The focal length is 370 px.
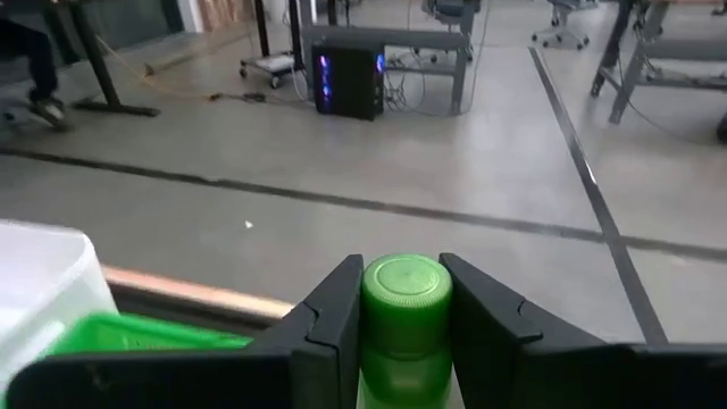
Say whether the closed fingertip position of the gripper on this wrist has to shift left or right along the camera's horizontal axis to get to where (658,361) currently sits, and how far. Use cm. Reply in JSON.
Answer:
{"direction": "right", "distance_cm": 1.7}

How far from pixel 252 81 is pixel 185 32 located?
2428 mm

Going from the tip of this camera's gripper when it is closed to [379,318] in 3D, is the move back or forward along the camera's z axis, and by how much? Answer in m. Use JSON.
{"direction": "back", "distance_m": 0.023}

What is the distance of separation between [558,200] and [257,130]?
1.94 meters

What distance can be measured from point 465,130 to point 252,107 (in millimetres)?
1626

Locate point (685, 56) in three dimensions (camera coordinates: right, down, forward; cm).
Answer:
(218.1, -103.0, 253.0)

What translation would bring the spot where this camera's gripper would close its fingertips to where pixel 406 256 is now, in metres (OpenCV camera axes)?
(-0.001, -0.005, -0.012)

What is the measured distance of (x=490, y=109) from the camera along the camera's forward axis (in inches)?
112.87

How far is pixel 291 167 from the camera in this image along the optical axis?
213.8 cm

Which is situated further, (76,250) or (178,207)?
(178,207)

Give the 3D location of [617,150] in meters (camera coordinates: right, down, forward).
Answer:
(1.591, -0.350, 2.359)

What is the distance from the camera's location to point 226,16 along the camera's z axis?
17.078 feet

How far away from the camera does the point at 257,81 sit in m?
3.37

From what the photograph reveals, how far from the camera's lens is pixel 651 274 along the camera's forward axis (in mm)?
1492

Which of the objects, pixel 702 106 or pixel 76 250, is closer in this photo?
pixel 76 250

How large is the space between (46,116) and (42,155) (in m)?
0.46

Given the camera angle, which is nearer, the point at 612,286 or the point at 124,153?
the point at 612,286

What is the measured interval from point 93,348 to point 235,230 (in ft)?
5.16

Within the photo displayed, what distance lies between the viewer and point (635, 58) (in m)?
2.59

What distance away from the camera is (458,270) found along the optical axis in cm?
9.1

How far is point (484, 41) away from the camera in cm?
451.2

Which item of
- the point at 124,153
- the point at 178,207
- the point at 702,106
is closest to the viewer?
the point at 178,207

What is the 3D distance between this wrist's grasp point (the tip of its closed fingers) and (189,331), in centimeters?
13.0

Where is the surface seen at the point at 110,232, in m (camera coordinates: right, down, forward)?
(-1.187, 0.126, 1.664)

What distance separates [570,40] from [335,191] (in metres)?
4.03

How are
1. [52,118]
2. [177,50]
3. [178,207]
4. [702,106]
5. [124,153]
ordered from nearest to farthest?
[178,207], [124,153], [52,118], [702,106], [177,50]

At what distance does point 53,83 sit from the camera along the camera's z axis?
249.9 cm
